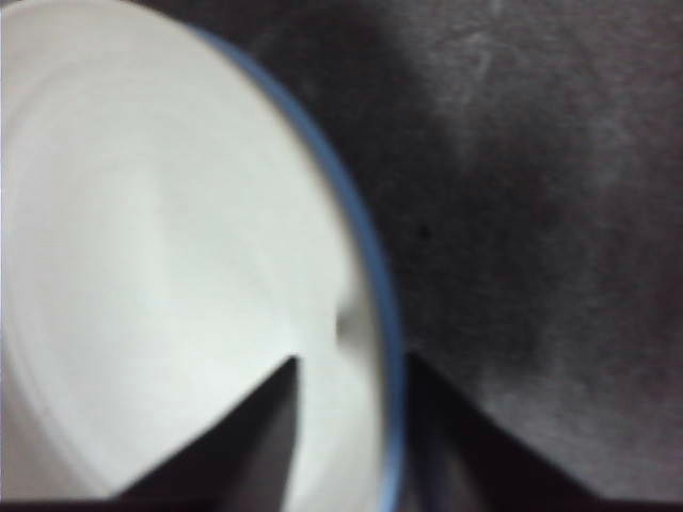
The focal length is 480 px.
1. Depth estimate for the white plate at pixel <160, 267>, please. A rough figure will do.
7 inches
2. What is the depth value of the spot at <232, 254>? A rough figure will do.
6 inches
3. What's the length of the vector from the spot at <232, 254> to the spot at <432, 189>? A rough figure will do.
3 inches
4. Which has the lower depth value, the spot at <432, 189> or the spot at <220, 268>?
the spot at <432, 189>
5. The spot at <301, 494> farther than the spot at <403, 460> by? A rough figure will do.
1 inch
